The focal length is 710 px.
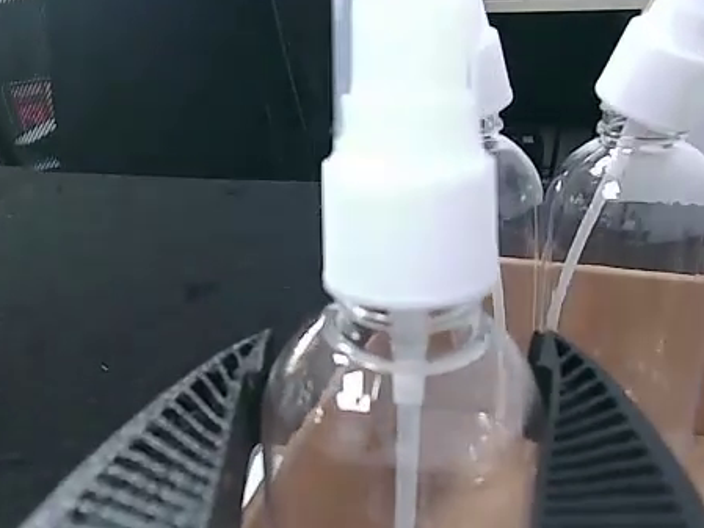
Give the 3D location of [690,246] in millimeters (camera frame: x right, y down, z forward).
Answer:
(77, -4, 163)

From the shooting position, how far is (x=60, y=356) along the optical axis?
0.26 metres

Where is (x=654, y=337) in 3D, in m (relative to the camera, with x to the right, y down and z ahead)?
(0.076, 0.018, 0.181)

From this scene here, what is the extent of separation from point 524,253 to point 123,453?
0.380ft

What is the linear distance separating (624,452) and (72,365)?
0.20 meters

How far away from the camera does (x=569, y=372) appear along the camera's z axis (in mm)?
114

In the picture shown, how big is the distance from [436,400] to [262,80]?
558 millimetres

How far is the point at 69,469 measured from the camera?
0.21 m

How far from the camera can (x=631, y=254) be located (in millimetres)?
167

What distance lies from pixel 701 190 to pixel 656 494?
0.301 ft

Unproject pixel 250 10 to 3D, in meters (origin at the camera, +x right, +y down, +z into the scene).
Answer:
(-0.086, -0.214, 0.587)

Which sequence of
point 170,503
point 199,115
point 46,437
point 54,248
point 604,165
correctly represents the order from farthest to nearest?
1. point 199,115
2. point 54,248
3. point 46,437
4. point 604,165
5. point 170,503

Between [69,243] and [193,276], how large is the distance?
8.0 centimetres

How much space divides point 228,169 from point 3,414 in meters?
0.48

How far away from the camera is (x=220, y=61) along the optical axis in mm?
624

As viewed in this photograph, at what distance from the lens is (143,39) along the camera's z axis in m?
0.64

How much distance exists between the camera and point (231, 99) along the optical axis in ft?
2.11

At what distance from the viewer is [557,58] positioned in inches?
63.03

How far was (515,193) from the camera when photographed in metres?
0.17

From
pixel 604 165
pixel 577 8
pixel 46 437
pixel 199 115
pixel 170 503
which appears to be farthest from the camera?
pixel 577 8

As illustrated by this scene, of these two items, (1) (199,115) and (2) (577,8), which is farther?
(2) (577,8)

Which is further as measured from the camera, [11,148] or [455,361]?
[11,148]

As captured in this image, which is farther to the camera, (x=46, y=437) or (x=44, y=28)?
(x=44, y=28)
